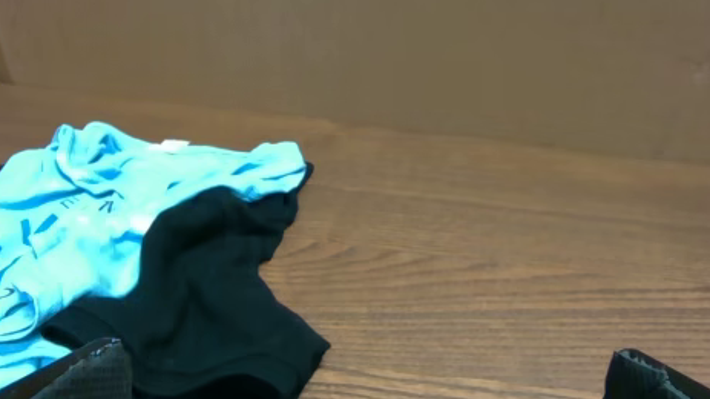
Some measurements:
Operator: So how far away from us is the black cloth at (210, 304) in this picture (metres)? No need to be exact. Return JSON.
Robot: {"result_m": 0.31}
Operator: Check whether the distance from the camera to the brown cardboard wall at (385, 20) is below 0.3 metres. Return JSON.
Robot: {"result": false}
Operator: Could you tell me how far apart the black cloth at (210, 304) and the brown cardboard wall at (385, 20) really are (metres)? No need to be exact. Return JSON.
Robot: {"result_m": 0.37}
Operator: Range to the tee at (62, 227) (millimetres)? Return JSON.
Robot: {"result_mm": 339}
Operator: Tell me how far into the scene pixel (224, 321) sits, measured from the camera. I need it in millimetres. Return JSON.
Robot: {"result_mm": 298}
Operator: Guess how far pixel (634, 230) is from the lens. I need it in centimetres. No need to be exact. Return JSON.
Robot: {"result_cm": 46}
